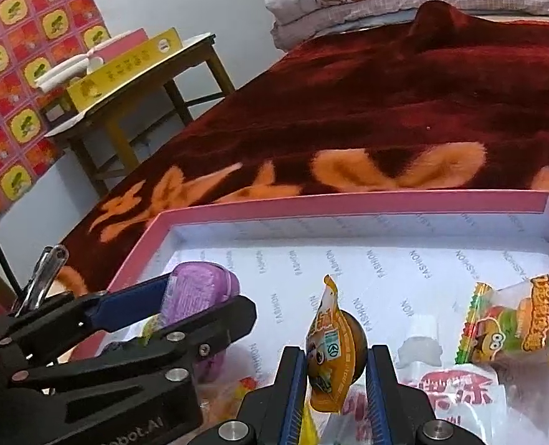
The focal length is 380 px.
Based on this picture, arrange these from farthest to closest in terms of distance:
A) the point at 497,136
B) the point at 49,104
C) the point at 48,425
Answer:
the point at 49,104 > the point at 497,136 > the point at 48,425

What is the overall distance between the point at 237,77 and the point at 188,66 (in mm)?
788

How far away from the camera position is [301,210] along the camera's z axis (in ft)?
0.80

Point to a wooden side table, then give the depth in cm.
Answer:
[138,89], 113.7 cm

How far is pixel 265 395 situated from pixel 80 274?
1.162 ft

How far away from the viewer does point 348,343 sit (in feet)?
0.35

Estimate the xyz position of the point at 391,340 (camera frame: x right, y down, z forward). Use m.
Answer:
(0.056, 0.057, 0.173)

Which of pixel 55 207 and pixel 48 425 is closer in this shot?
pixel 48 425

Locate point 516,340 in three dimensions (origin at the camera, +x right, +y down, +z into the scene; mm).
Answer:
(92, 44, 120)

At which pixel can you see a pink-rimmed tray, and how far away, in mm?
[356,201], 220 mm

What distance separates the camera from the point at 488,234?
0.19 metres

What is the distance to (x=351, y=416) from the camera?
12.3 cm

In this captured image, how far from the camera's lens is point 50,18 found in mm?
1156

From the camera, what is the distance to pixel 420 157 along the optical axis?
270 millimetres

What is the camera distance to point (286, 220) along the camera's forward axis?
252mm

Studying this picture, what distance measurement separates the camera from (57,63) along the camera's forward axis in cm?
122.6

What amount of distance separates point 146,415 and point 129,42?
4.915 ft

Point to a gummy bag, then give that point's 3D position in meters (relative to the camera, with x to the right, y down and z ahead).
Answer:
(525,323), at (0.096, 0.038, 0.121)

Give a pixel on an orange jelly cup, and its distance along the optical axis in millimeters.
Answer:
(334, 358), 107 millimeters

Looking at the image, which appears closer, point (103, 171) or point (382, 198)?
point (382, 198)

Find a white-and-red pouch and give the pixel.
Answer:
(437, 389)

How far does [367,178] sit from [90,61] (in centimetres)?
128.0
